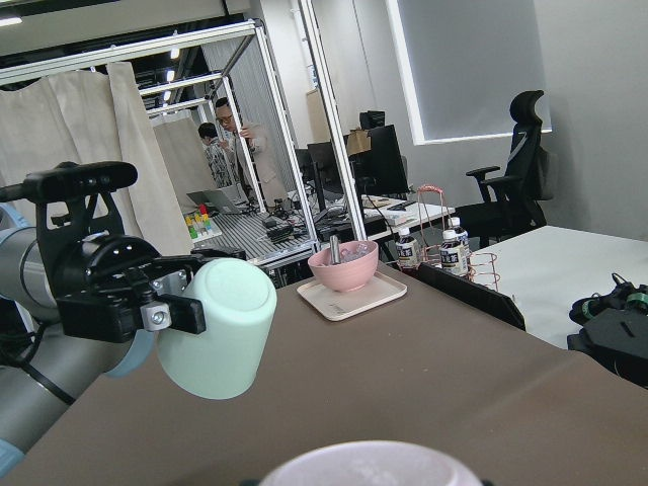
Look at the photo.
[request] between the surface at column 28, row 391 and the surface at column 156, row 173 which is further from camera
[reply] Probably the surface at column 156, row 173.
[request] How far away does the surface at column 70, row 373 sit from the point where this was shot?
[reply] The surface at column 70, row 373 sits about 16.0 inches away.
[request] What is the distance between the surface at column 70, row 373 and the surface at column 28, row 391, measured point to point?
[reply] approx 1.3 inches
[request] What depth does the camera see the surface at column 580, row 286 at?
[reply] The camera is 46.0 inches from the surface at column 580, row 286.
